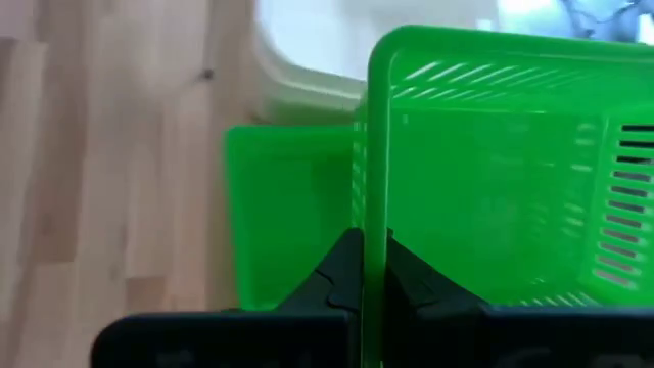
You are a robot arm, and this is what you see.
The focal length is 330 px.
Q1. What's the depth of the spot at pixel [33, 277] in this frame (mm)? Number only.
A1. 310

Q2. nearer the camera? the spot at pixel [41, 45] or the spot at pixel [339, 256]
A2. spot at pixel [339, 256]

Q3. Let me know the depth of the spot at pixel [289, 29]. (Unit: mm) Number only.
A3. 312

Q4. depth from camera for the spot at pixel [454, 212]
(Unit: mm) Number only.
A4. 182

Q5. Which is closer to where the photo was taken from, the spot at pixel [381, 78] or the spot at pixel [61, 253]?
A5. spot at pixel [381, 78]

